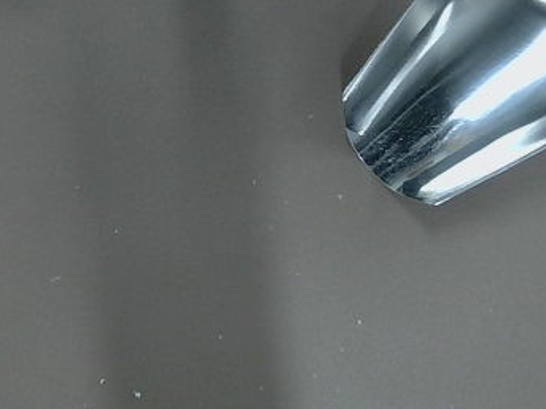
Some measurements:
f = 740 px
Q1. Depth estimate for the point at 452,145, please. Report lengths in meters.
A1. The camera is 0.343 m from the point at 452,145.

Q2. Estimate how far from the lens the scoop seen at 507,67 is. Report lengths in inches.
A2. The scoop seen at 507,67 sits about 13.1 in away.

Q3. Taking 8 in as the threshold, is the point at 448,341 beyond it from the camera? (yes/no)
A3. Yes

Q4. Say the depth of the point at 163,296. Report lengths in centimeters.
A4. About 38.0 cm.

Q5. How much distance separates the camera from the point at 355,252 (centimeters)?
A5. Somewhere near 36.9 cm.

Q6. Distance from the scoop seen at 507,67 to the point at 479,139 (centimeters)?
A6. Somewhere around 3.5 cm.

